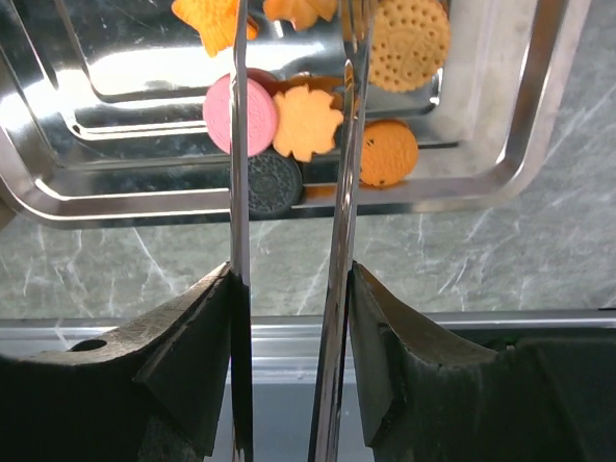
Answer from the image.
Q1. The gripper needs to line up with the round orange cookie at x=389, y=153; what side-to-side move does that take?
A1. 5.4 centimetres to the right, approximately.

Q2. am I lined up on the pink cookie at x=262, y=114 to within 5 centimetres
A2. Yes

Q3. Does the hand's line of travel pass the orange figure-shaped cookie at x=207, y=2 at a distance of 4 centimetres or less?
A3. No

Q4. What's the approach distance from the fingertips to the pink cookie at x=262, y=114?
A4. Close to 10.7 centimetres.

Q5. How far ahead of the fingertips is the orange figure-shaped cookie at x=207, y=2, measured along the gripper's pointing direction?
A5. Around 12.1 centimetres forward.

